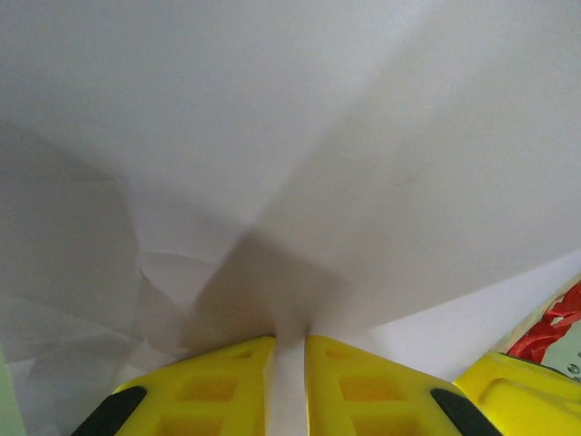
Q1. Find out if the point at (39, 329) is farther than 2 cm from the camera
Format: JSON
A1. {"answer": true}

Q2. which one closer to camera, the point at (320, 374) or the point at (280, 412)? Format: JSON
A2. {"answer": "point at (320, 374)"}

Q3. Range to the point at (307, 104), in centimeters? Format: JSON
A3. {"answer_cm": 6.1}

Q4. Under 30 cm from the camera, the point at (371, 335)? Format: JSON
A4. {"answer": true}

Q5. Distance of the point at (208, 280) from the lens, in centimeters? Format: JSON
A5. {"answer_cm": 6.9}

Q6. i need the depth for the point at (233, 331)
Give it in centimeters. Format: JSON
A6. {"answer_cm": 8.1}

